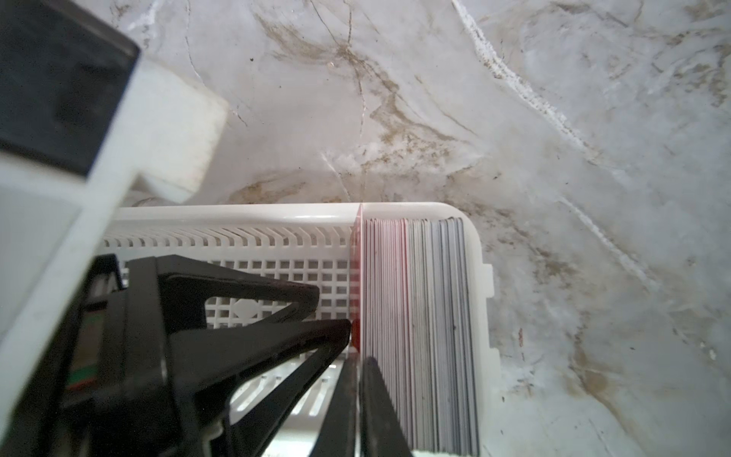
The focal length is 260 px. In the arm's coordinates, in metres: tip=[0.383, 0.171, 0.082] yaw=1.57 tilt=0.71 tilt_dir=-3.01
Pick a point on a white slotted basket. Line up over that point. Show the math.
White slotted basket: at (283, 242)
Where the gripper would land: (373, 342)
Gap right in the picture ~ -0.060 m
Gap up in the picture ~ 0.058 m
Picture right, in the arm's axes = (cos(yaw), sin(yaw)) = (cos(1.57), sin(1.57)) = (0.001, 1.000)
Picture up, in the arm's axes = (-sin(yaw), cos(yaw)) = (-1.000, 0.001)
Move = gap right * picture right + gap up * picture up = -0.060 * (0.001, 1.000) + 0.058 * (-1.000, 0.001) = (-0.058, -0.060) m
Goal = tip + move = (0.383, 0.171) + (-0.058, -0.060) = (0.325, 0.111) m
Length of the move = sqrt((-0.058)**2 + (-0.060)**2) = 0.083 m
Lined up before moving (within 0.02 m)? 0.083 >= 0.02, so no
